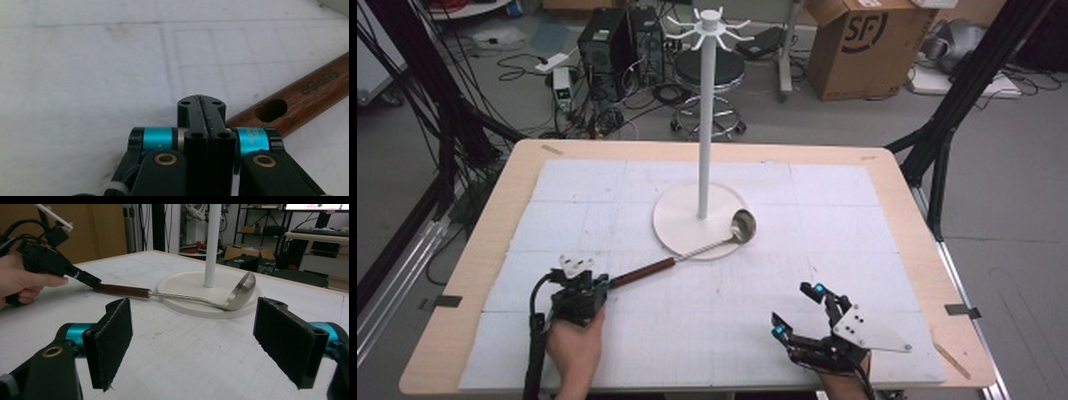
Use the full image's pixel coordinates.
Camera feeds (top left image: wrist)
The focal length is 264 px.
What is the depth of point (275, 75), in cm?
13.4
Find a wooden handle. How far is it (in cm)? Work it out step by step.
Pixel: (342, 77)
Endpoints: (324, 66), (342, 99)
Apparent size = sqrt((342 - 324)**2 + (99 - 66)**2) = 38 px
Actual size ~ 1.7 cm
Distance from the camera = focal length * actual size / apparent size = 264 * 1.7 / 38 = 11.8 cm
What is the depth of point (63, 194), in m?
0.095
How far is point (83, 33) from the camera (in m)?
0.133
